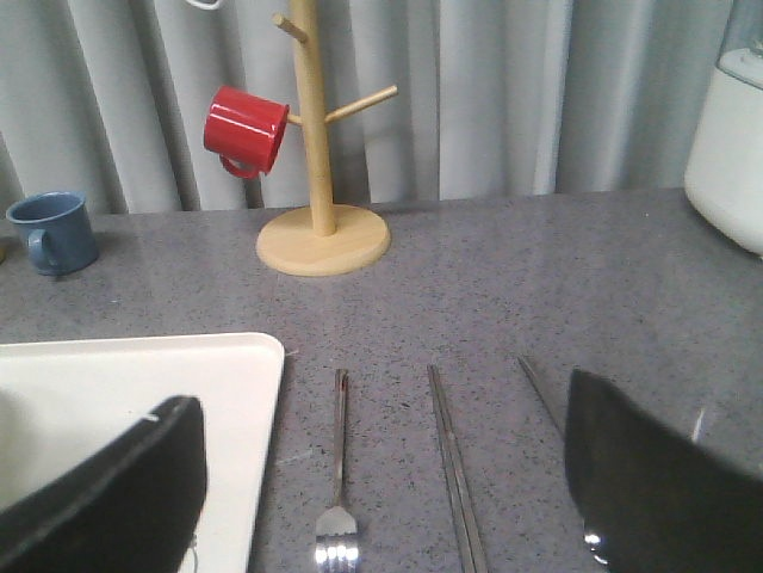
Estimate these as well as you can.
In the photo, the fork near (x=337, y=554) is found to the left of the gripper.
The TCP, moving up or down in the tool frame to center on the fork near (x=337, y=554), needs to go 0.201 m down.
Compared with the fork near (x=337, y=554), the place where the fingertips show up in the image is higher.
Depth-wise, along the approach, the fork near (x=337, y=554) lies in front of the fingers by 0.165 m.
